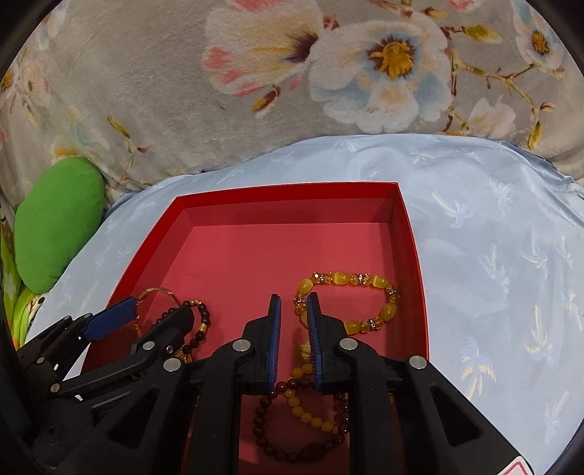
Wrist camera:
distance from camera to the spot at (204, 349) in inches? Answer: 6.3 inches
Which sits in front relative to the camera, the spot at (125, 198) or the spot at (312, 426)? Answer: the spot at (312, 426)
What's the camera depth reading for the spot at (118, 139) in inches? Answer: 12.4 inches
camera to the spot at (352, 121) distance pls
Use inches. Answer: 12.2 inches
At what distance from the camera does the spot at (280, 279) appear in inches? Answer: 7.6 inches
dist the spot at (465, 317) to the spot at (280, 279) in inches? Answer: 6.3 inches
How far into the scene is the spot at (465, 317), counting from the camera in inches? Answer: 5.1 inches
